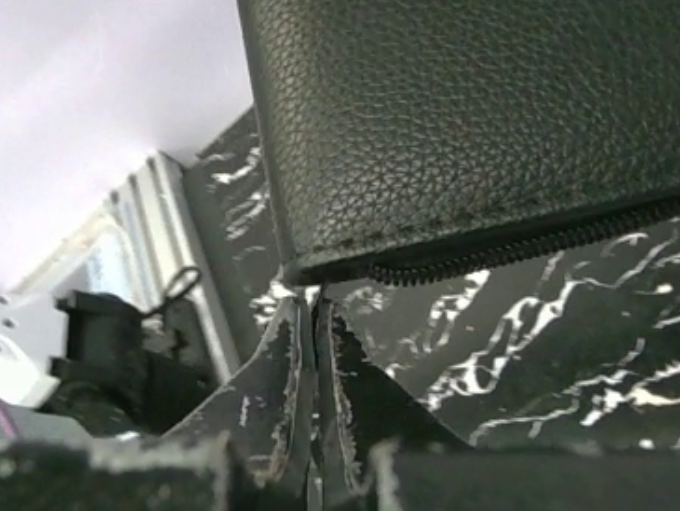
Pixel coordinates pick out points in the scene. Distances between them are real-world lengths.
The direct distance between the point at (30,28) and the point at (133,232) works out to two hundred twenty-four millimetres.
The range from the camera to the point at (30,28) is six hundred fifty millimetres.
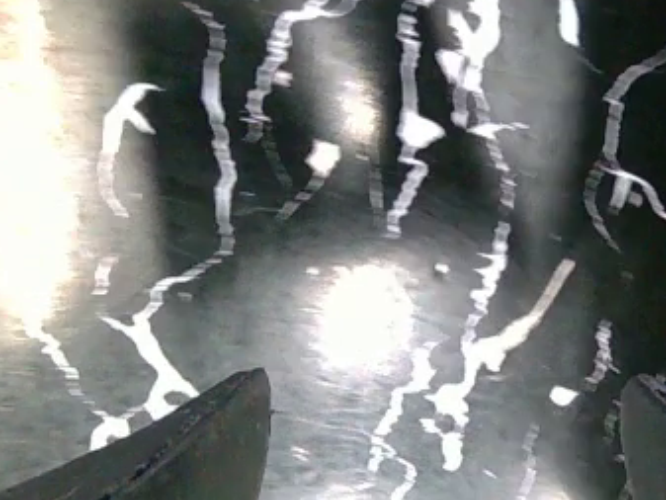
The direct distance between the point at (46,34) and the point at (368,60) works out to sixty millimetres.
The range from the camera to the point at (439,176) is one hundred seventy-one millimetres.
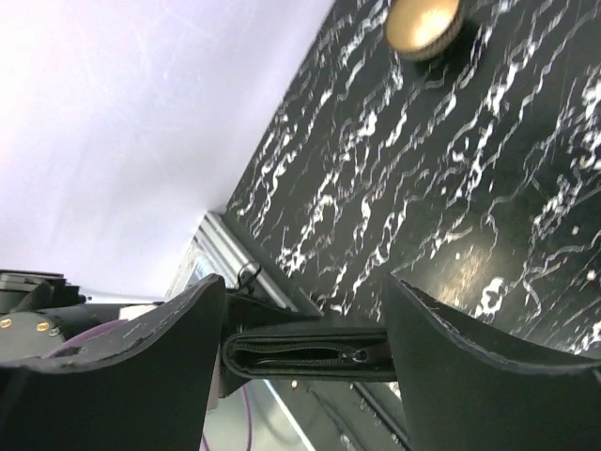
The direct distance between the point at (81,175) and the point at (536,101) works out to seven hundred seventeen millimetres.
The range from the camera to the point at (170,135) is seven hundred seven millimetres.
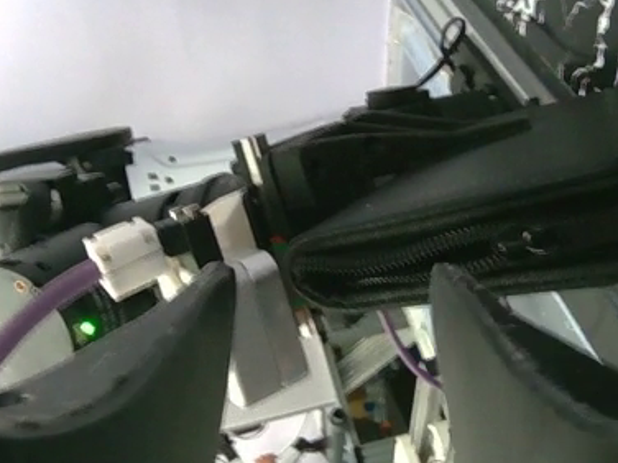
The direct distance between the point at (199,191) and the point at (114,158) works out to two hundred ninety-nine millimetres.
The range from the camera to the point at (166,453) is eighty-eight millimetres.
